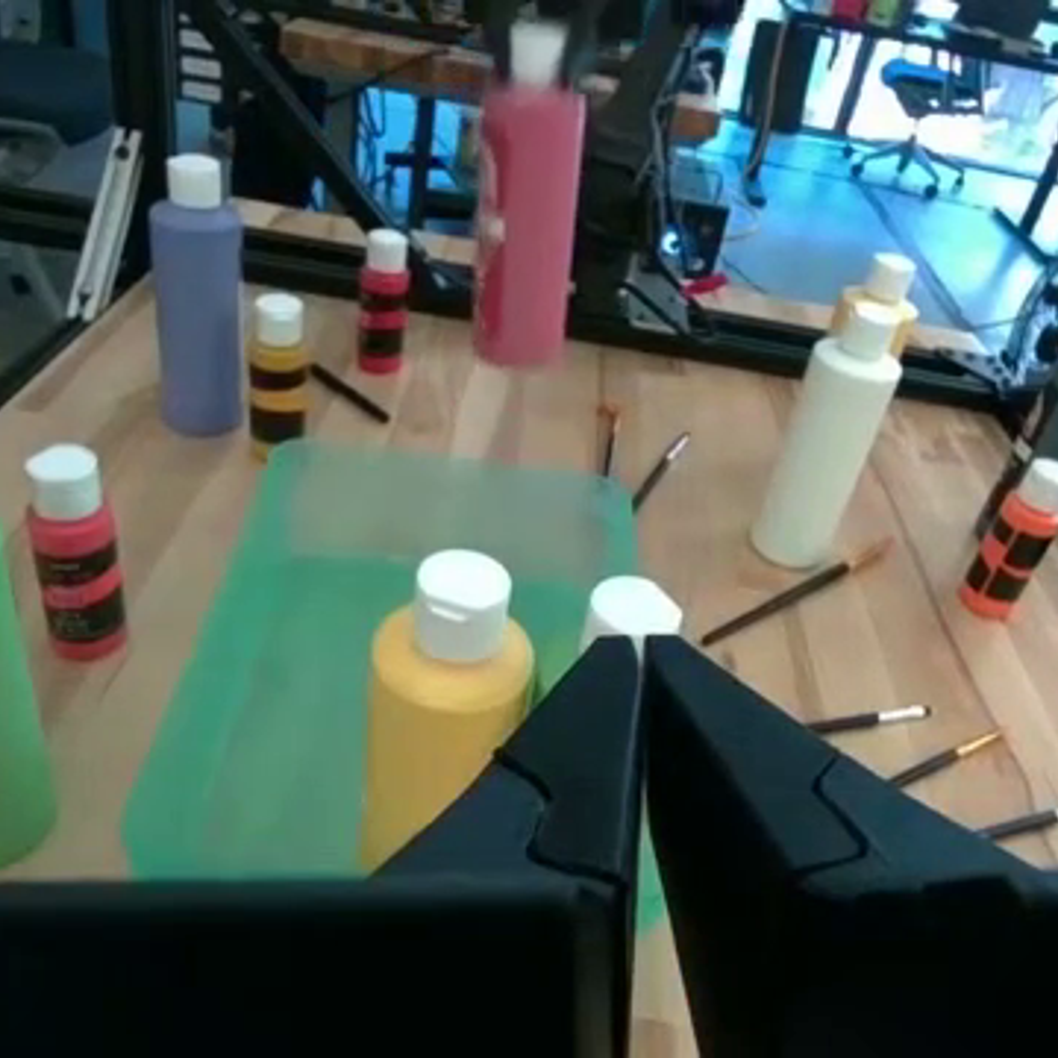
> For a person standing where the camera is and facing the same way, which hand, right or left, is farther from the yellow bottle at pixel (x=889, y=277)?
left
> From the camera's view, which of right or left makes the statement 'the small white-capped purple bottle at pixel (x=192, y=221) lies to the ___ of the yellow bottle at pixel (x=889, y=277)' untrue?
right
